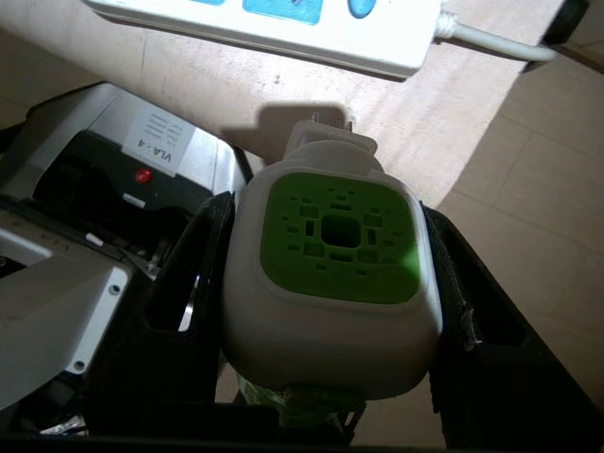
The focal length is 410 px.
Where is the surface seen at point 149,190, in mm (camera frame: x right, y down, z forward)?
(-287, -68, 754)

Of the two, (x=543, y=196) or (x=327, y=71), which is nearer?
(x=327, y=71)

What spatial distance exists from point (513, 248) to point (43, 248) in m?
1.07

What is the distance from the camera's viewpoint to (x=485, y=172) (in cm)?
105.0

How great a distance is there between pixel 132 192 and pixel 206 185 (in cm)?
14.1

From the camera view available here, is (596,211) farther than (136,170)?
Yes

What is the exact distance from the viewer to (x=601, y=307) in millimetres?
1106

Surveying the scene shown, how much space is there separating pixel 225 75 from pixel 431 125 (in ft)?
0.40

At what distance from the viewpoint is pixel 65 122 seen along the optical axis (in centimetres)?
70.6

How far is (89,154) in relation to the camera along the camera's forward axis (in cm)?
73.4

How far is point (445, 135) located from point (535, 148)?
0.96 metres

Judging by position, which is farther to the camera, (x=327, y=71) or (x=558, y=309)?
(x=558, y=309)

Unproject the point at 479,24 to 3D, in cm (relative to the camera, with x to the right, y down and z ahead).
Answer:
(10.0, -11.4, 23.2)

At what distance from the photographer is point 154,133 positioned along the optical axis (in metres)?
0.73

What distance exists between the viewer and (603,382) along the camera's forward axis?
1.13 meters

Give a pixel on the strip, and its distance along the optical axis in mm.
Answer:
(286, 24), 196 mm

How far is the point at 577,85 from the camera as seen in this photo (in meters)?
1.02

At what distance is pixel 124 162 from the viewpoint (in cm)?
74.3
